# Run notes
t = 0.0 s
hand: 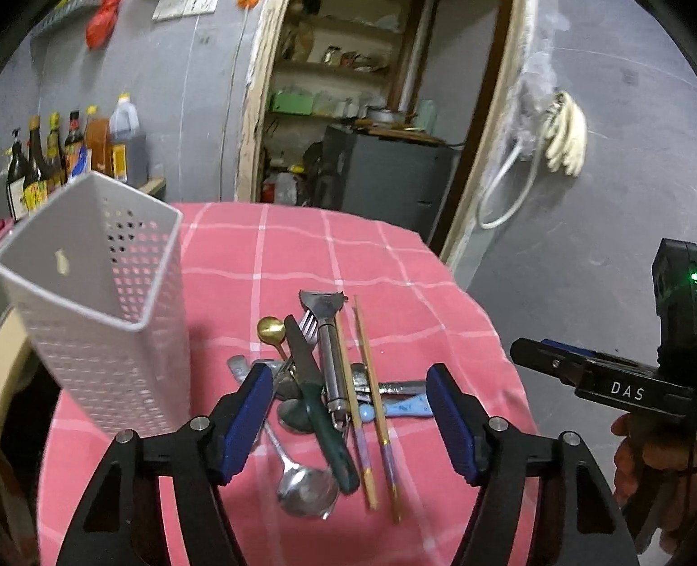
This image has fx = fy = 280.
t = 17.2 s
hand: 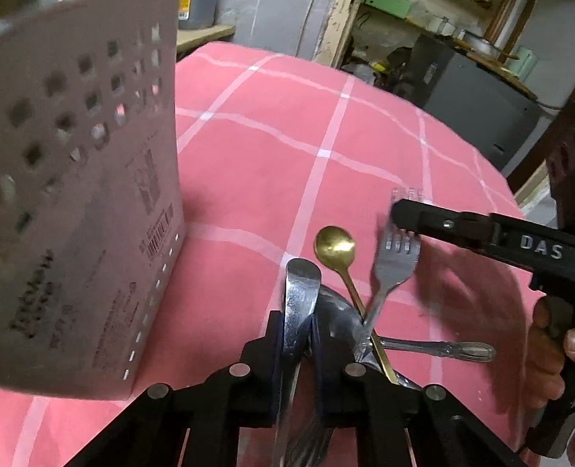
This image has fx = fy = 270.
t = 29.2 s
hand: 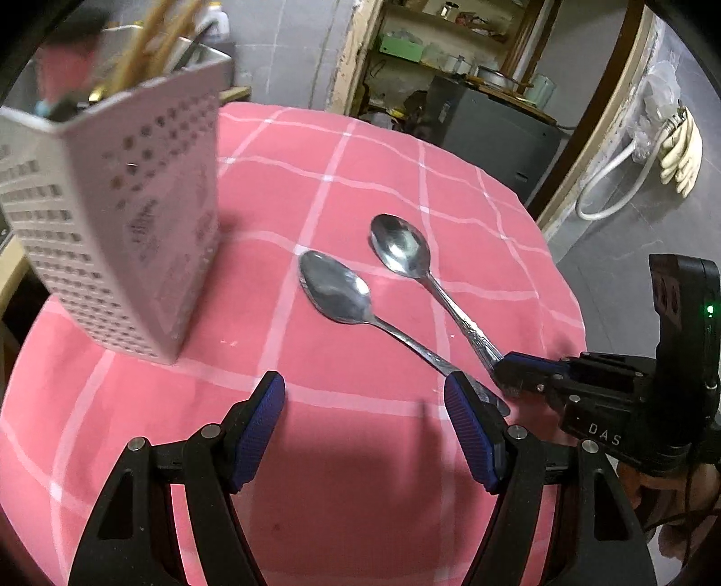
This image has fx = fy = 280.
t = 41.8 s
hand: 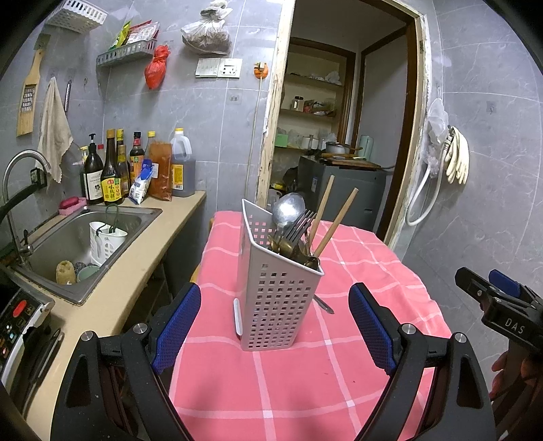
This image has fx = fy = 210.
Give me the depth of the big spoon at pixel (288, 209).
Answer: approx. 27.2 cm
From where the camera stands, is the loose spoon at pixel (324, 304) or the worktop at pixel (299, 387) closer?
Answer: the worktop
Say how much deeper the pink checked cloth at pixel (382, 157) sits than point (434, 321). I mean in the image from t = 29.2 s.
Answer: approx. 10.9 cm
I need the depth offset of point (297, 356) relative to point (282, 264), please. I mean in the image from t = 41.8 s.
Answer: approx. 5.9 cm
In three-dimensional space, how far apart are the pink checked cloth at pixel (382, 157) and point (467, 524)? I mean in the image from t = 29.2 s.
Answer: approx. 35.5 cm
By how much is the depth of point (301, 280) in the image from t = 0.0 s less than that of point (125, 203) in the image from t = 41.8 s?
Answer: 26.3 cm
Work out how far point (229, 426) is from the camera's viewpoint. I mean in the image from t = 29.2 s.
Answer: approx. 7.5 cm
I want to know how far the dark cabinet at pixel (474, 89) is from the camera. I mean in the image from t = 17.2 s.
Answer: approx. 66.3 cm
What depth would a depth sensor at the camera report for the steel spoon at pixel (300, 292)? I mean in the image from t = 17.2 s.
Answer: approx. 12.1 cm
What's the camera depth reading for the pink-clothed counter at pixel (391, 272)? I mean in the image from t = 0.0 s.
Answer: approx. 39.9 cm
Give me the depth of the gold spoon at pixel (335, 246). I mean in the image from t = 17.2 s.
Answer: approx. 15.9 cm
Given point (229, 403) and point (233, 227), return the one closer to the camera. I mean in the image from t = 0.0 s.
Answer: point (229, 403)
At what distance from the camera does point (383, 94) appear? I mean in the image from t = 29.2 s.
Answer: approx. 145.3 cm
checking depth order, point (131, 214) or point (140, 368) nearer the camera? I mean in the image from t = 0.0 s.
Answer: point (140, 368)
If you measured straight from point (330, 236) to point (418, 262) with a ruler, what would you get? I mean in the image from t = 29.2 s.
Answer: approx. 7.1 cm
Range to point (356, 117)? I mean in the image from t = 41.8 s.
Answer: approx. 164.8 cm
